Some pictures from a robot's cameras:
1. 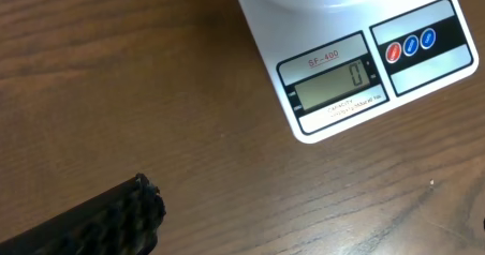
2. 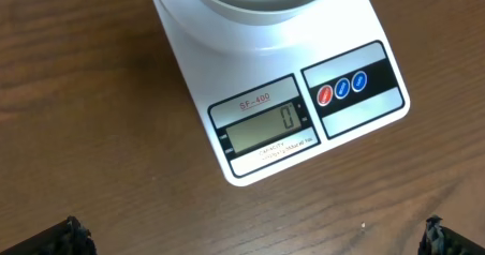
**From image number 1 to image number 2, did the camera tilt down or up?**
up

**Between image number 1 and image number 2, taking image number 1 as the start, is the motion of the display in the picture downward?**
yes

